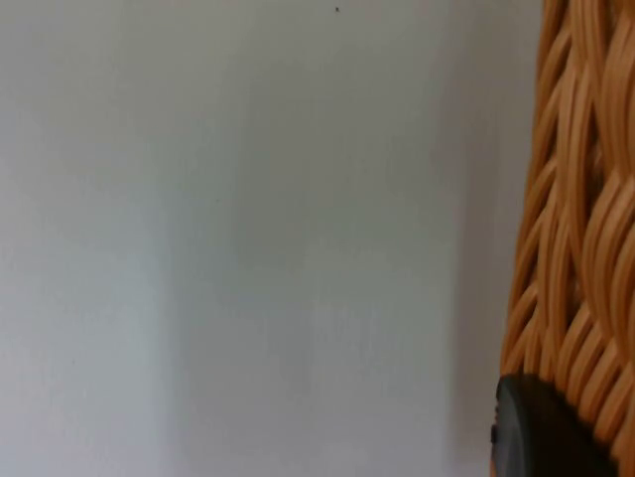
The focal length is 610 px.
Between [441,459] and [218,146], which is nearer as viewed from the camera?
[218,146]

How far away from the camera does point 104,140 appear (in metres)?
0.17

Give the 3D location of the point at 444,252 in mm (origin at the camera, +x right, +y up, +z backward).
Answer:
(44, -1, -214)

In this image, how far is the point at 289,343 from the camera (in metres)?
0.20

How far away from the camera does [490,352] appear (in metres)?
0.23

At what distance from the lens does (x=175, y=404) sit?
0.19 meters

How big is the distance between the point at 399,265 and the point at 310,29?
0.268 feet

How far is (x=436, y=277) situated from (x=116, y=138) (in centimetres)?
11.5

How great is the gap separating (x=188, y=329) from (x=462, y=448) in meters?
0.12

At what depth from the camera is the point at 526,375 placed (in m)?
0.14

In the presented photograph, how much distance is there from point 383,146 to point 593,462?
0.12 metres

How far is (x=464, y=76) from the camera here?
0.20 meters

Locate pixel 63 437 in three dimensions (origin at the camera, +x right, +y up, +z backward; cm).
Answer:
(-7.7, -5.6, -18.3)

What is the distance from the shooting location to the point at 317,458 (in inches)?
8.44

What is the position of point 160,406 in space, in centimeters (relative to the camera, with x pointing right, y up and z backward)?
(-5.0, -4.9, -19.0)

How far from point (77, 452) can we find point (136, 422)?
0.02 metres

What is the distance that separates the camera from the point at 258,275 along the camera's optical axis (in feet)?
0.63

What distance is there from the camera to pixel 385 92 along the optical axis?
7.56 inches

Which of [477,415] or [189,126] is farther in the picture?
[477,415]

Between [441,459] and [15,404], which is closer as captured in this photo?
[15,404]
